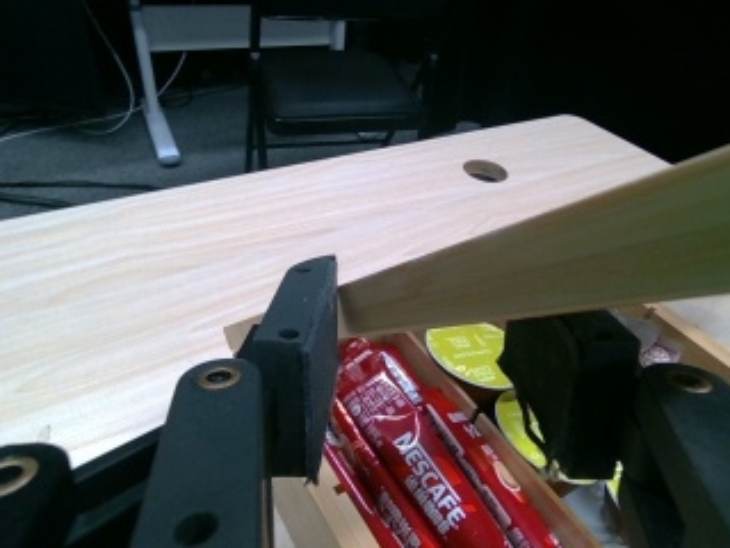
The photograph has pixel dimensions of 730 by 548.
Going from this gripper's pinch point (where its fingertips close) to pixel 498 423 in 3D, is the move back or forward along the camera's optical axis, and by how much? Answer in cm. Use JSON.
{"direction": "forward", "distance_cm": 9.8}

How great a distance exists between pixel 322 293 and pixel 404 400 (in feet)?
0.425

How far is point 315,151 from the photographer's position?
5.814ft

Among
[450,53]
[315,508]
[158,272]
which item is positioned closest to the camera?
[315,508]

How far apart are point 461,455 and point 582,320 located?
0.134 meters

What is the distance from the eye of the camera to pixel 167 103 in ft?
6.798

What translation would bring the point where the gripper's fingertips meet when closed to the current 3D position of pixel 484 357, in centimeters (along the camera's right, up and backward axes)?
(4.4, -3.3, -12.4)

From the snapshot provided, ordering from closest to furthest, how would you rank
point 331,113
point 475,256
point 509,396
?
point 475,256 → point 509,396 → point 331,113

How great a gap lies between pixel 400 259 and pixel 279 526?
0.228 metres

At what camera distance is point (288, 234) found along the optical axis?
1.386 ft

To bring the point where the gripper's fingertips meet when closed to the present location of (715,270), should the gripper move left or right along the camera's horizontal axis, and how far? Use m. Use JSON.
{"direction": "right", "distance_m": 0.020}

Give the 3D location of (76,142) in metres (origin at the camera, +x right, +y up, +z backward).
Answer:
(-1.005, 0.458, -1.756)

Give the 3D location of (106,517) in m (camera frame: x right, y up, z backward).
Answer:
(-0.032, -0.030, -0.061)

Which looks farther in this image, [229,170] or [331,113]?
[229,170]

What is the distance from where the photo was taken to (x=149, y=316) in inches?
13.29

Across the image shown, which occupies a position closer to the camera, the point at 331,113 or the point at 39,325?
the point at 39,325

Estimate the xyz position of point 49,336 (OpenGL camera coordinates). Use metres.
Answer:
(-0.198, -0.039, -0.317)

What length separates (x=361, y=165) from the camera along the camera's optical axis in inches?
20.67

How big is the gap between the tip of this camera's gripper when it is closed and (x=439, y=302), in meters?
0.029

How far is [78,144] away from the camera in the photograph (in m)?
1.750

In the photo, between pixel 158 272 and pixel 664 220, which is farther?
pixel 158 272

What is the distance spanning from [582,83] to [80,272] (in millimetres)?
1397

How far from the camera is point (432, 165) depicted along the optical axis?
0.542 m

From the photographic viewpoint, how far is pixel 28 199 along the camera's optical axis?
147.4 centimetres

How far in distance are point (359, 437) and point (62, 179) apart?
1.707 metres

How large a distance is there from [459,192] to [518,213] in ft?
0.205

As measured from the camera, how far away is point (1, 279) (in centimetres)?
35.0
